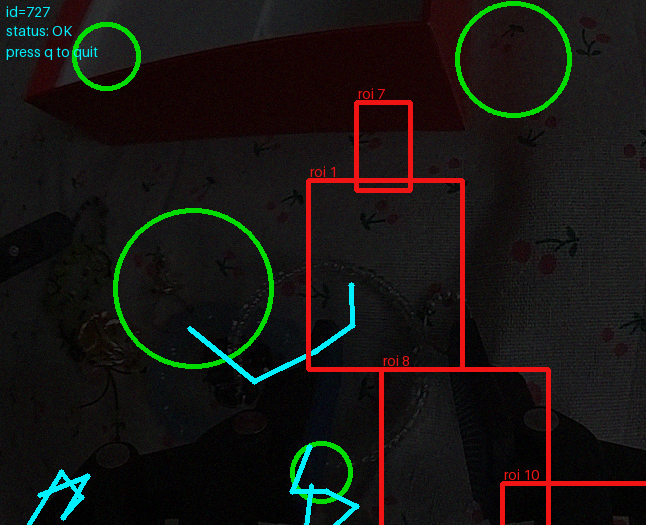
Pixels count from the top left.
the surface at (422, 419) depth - 13 cm.
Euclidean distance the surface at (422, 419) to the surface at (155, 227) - 13 cm.
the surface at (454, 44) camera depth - 11 cm.
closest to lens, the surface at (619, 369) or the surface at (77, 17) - The surface at (619, 369).
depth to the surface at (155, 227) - 19 cm.
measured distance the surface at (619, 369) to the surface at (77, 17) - 26 cm.
